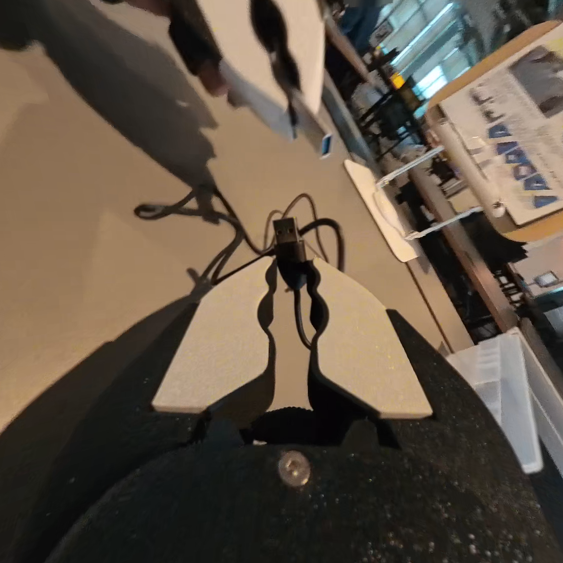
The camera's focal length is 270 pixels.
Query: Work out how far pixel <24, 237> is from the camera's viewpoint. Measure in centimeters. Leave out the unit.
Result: 13.2
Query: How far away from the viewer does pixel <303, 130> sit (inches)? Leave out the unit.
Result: 6.2
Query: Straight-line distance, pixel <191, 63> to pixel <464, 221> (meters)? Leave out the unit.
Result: 2.959
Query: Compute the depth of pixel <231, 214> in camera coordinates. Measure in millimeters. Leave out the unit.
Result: 234
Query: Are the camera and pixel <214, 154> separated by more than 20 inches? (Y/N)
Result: N
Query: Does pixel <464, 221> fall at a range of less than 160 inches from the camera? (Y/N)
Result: Y
